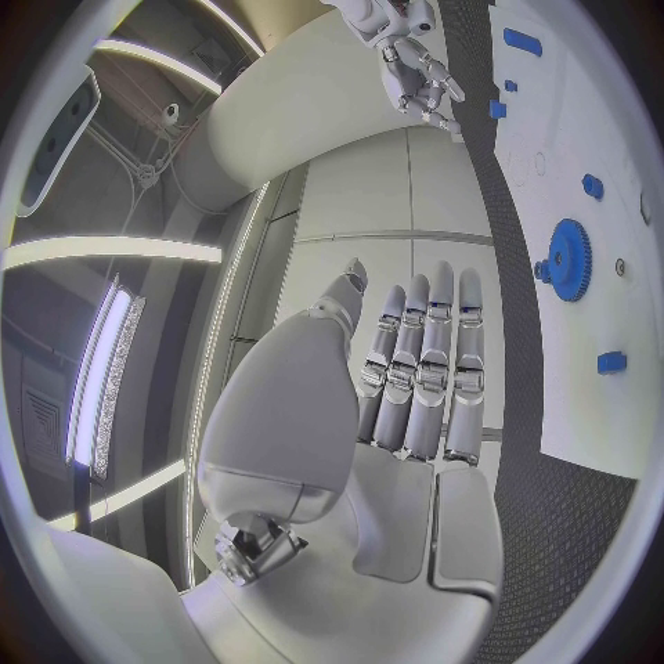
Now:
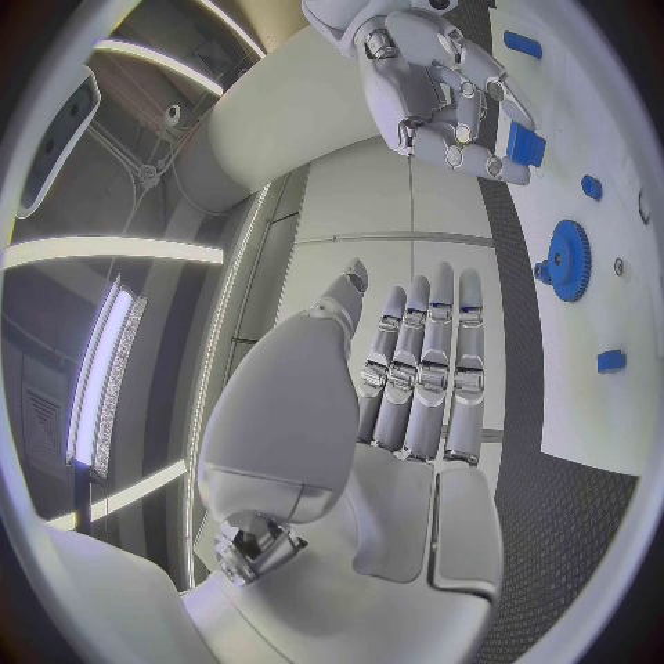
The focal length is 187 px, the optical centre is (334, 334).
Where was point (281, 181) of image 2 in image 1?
[280, 180]
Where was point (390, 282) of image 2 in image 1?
[390, 281]
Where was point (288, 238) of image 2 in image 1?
[287, 237]
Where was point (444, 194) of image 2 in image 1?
[444, 192]
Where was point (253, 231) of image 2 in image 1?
[252, 230]
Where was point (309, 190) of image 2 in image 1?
[308, 188]
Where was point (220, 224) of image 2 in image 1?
[219, 223]
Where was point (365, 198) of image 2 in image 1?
[365, 197]
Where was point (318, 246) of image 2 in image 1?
[317, 245]
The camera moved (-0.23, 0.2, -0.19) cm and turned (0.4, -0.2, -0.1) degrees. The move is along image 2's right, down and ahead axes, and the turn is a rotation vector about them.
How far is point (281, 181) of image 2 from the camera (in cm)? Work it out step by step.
Same point in image 1: (280, 180)
Lens distortion: too large to triangulate
Estimated depth: about 219.8 cm
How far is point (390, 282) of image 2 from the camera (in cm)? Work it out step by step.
Same point in image 1: (390, 281)
Lens distortion: too large to triangulate
Estimated depth: about 95.4 cm
